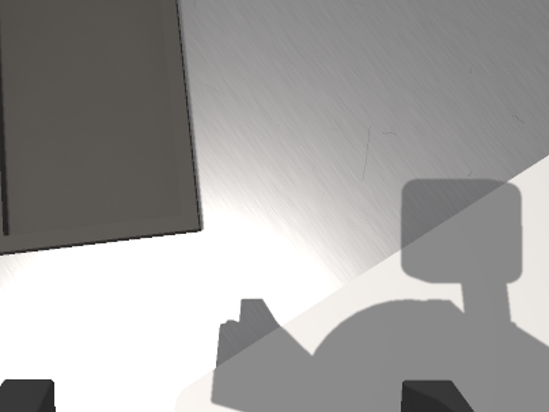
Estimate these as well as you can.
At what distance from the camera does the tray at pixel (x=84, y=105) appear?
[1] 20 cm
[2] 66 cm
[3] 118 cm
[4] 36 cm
4
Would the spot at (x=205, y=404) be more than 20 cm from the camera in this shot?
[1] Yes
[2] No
1
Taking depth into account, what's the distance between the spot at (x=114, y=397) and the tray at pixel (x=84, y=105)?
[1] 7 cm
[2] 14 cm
2
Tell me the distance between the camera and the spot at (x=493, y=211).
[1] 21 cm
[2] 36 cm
2
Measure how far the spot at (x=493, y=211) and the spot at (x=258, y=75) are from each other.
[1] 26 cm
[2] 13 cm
2
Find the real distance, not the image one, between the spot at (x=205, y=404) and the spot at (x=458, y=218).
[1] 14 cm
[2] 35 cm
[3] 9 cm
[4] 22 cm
1
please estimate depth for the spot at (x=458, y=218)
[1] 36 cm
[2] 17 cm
1
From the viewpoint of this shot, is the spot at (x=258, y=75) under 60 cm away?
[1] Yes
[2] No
1
